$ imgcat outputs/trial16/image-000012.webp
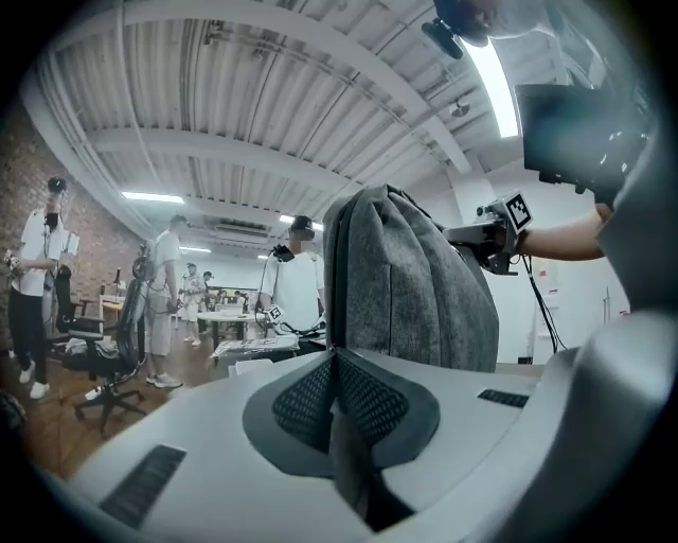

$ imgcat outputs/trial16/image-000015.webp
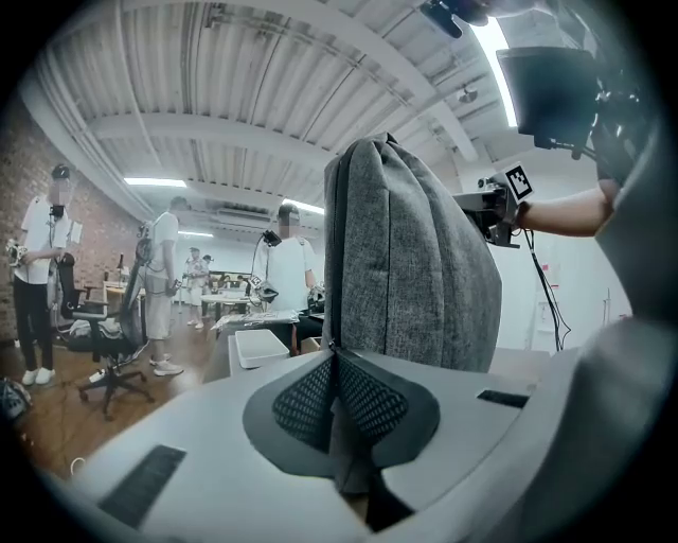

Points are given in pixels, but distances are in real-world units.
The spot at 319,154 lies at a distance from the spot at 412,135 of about 1.40 m.
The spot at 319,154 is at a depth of 2.08 m.
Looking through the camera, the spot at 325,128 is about 1.76 m away.
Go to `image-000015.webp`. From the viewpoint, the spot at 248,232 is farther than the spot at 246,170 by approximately 2.13 m.
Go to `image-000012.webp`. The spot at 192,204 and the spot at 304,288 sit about 3.39 m from each other.
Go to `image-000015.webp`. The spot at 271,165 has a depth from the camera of 2.43 m.
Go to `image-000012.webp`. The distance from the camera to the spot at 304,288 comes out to 1.12 m.
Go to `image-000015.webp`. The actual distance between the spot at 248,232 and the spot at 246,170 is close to 2.49 m.
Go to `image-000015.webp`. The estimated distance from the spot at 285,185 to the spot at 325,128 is 1.57 m.
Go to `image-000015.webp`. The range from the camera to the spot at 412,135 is 1.79 m.
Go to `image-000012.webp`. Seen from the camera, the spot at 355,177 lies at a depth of 2.31 m.
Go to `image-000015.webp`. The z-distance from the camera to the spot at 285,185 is 3.04 m.
